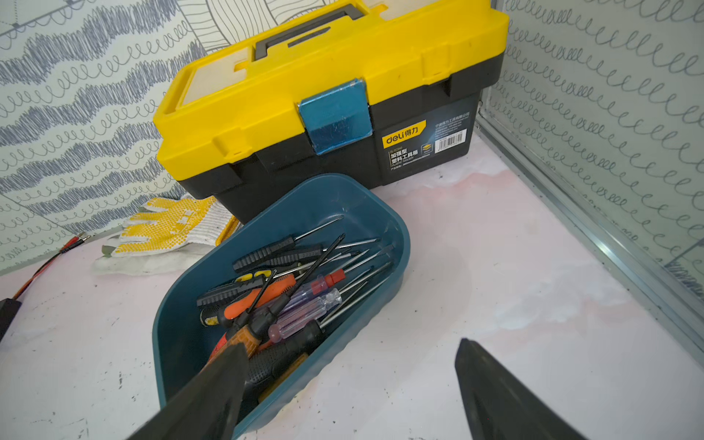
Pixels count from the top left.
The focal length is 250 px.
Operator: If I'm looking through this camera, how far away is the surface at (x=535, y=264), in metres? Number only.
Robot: 0.246
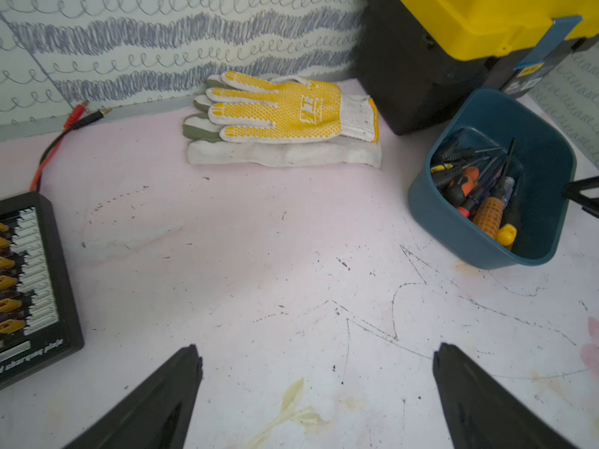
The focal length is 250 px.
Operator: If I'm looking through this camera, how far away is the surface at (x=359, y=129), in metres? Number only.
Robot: 0.351
